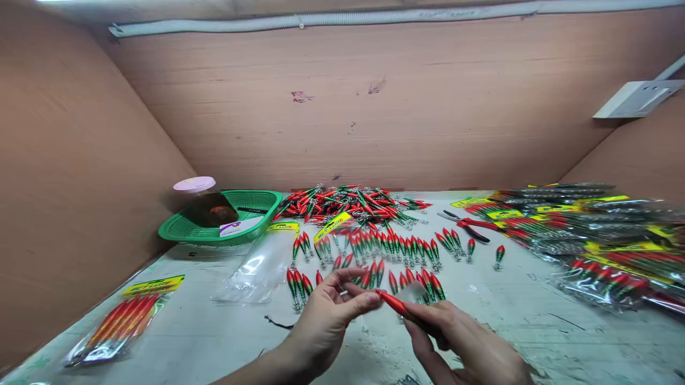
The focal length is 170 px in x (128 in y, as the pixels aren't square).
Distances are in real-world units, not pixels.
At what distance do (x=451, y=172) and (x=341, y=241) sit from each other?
0.448 meters

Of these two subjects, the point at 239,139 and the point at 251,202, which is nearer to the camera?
the point at 239,139

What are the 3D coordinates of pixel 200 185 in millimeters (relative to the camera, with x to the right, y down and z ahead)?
(-337, -25, 416)

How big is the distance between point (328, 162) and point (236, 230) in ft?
1.221

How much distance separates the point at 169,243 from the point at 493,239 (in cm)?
87.6

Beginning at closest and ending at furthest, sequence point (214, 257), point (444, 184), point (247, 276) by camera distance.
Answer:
point (247, 276) → point (214, 257) → point (444, 184)

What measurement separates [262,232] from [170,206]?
0.275 m

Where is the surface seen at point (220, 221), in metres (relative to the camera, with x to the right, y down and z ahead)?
(-0.363, 0.117, 0.523)

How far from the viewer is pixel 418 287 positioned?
0.327 m

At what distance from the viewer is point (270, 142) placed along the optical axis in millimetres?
472

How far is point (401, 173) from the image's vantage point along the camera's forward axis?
21.13 inches

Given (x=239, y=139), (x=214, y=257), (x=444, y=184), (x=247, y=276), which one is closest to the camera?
(x=247, y=276)

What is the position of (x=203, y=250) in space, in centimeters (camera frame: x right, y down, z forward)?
(-35.7, 20.4, 44.8)

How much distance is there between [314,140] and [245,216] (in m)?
0.401

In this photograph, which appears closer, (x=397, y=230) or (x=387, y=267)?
(x=387, y=267)

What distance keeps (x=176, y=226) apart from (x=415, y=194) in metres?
0.751

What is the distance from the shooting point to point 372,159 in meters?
0.507

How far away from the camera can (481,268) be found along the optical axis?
0.364 m

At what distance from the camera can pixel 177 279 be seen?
369mm

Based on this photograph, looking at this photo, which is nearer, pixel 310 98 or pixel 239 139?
pixel 310 98

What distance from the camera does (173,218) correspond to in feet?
1.551

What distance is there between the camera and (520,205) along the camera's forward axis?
1.676ft

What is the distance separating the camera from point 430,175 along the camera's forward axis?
21.39 inches
